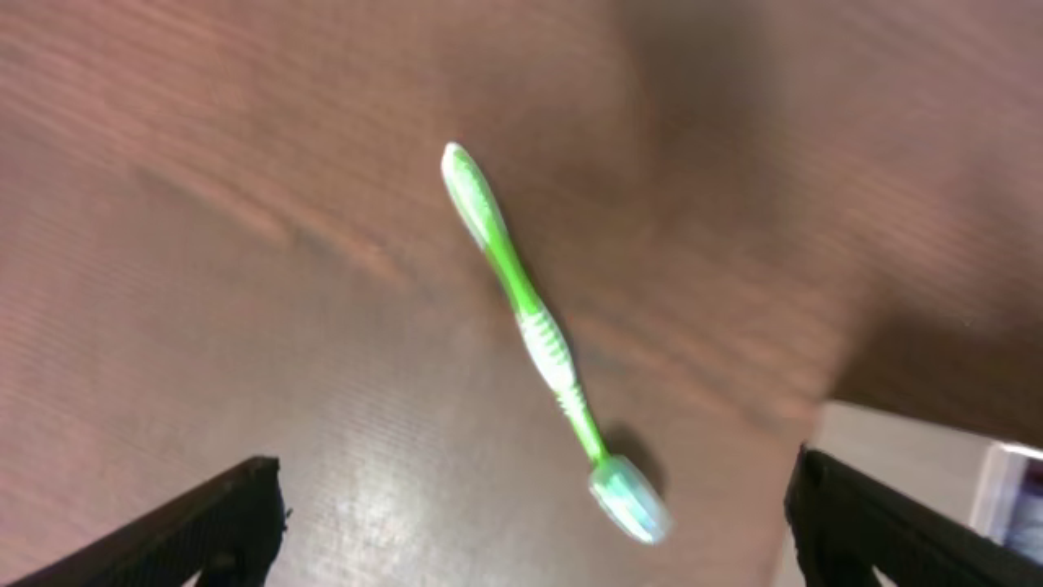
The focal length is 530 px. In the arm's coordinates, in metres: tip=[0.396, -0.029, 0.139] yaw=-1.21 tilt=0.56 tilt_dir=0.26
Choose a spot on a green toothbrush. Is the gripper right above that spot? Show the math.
Green toothbrush: at (631, 504)
Where the gripper would land: (501, 402)
Error right in the image ≈ 0.053 m
Error up in the image ≈ -0.038 m
Image right, in the arm's axes = (cos(yaw), sin(yaw)) = (cos(-1.21), sin(-1.21)) = (0.353, -0.936)
Image up, in the arm's axes = (-sin(yaw), cos(yaw)) = (0.936, 0.353)
Move = error right × image right + error up × image up = 0.053 × (0.353, -0.936) + (-0.038) × (0.936, 0.353) = (-0.017, -0.063) m
Goal = tip + move = (0.396, -0.029) + (-0.017, -0.063) = (0.379, -0.092) m
Length of the move = √((-0.017)² + (-0.063)²) = 0.065 m
Lined up (within 0.02 m)? 0.065 ≥ 0.02, so no
